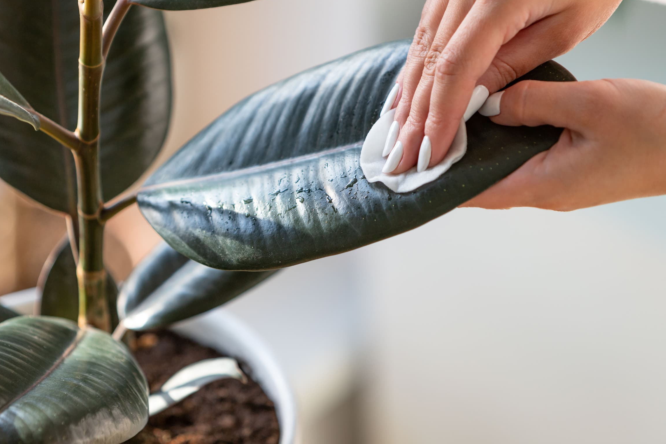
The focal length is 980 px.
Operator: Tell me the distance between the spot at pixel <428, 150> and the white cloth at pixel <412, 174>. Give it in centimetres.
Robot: 1.5 centimetres
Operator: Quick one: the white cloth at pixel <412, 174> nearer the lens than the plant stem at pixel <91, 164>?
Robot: yes
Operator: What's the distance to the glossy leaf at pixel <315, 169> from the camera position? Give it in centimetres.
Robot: 49.9 centimetres
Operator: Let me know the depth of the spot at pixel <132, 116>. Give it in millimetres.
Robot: 656 millimetres
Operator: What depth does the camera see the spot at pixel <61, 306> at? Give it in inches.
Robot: 27.9 inches
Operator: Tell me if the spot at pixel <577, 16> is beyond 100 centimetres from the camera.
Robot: no
